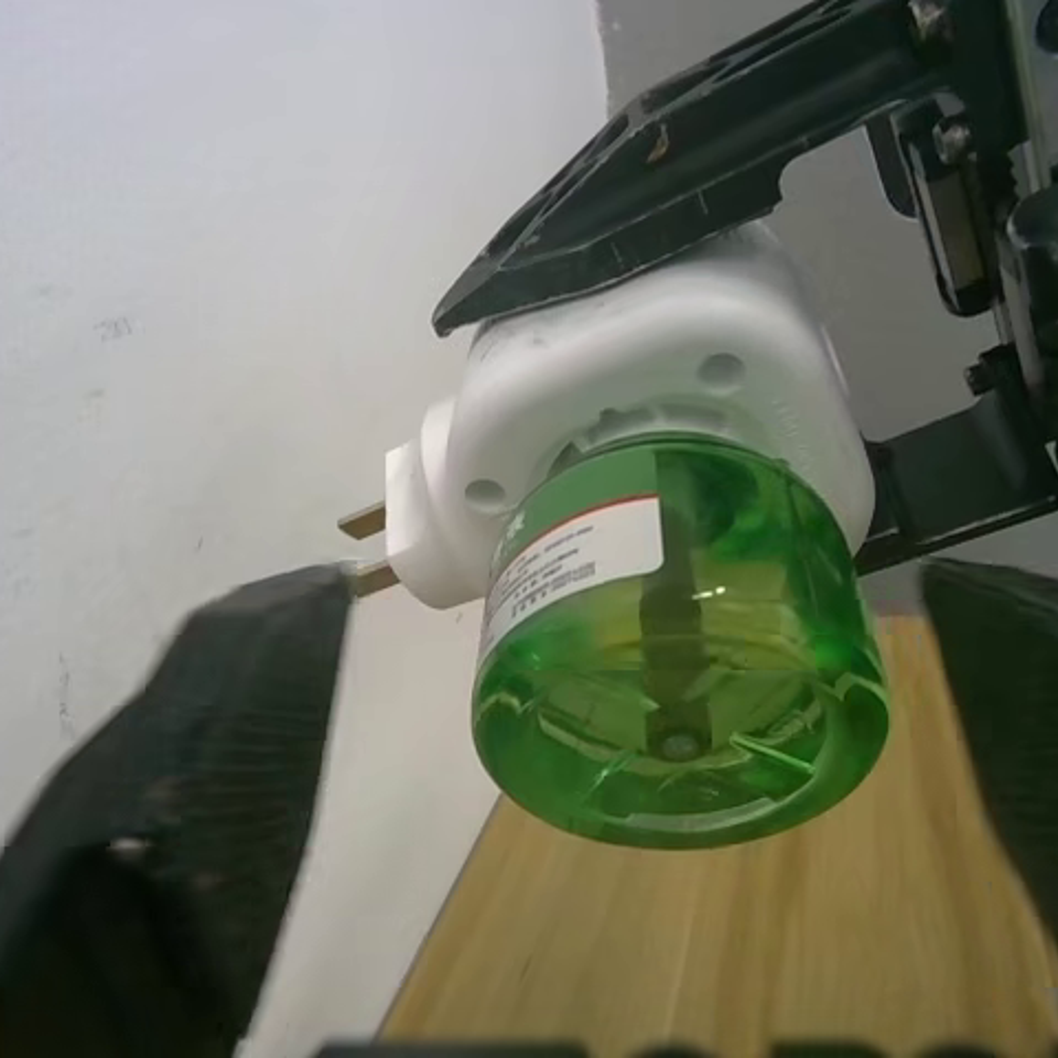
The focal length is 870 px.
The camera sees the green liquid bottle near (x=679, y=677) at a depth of 86mm.
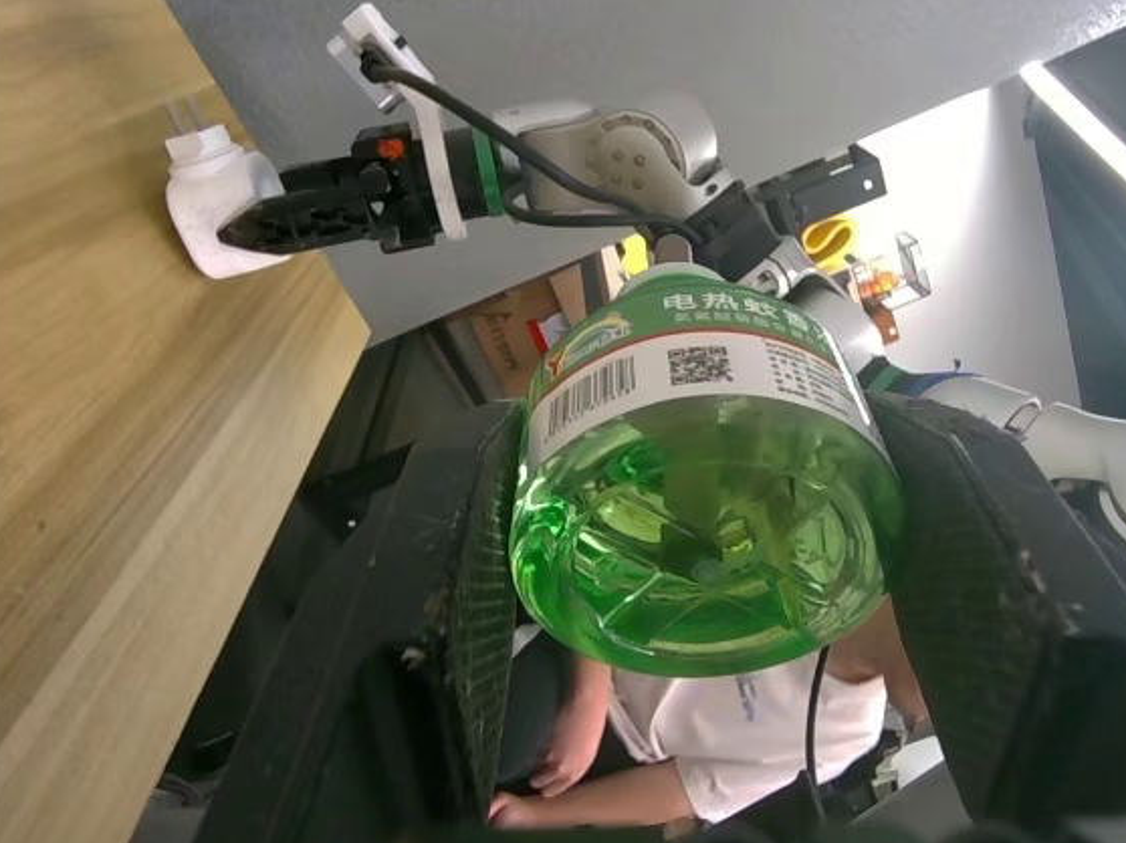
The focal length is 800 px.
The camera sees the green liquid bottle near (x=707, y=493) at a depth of 82mm.
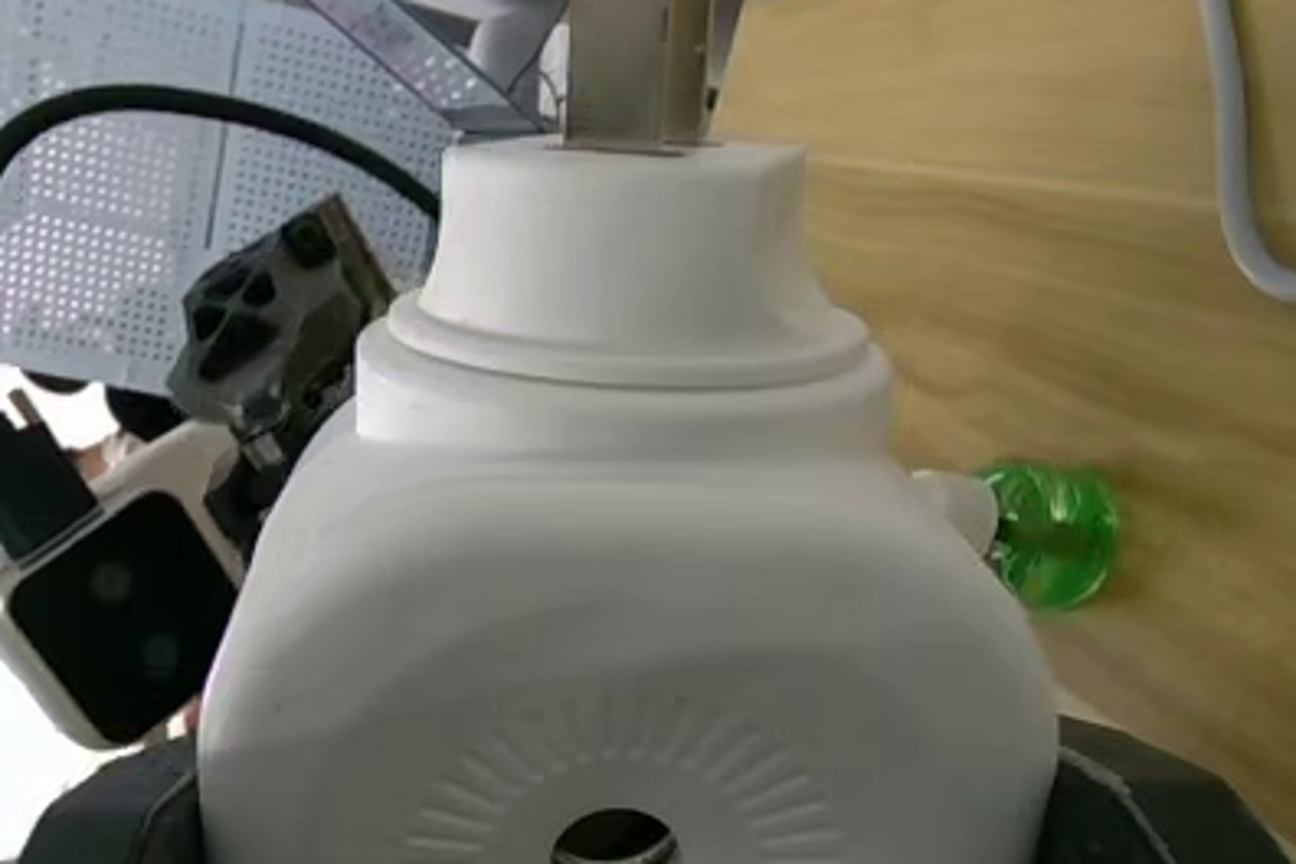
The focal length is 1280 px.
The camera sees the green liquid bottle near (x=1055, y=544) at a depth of 387mm.
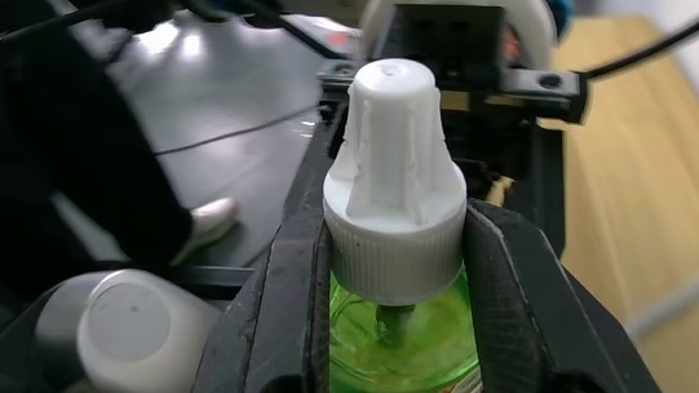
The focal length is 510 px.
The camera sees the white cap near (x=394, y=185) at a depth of 84mm.
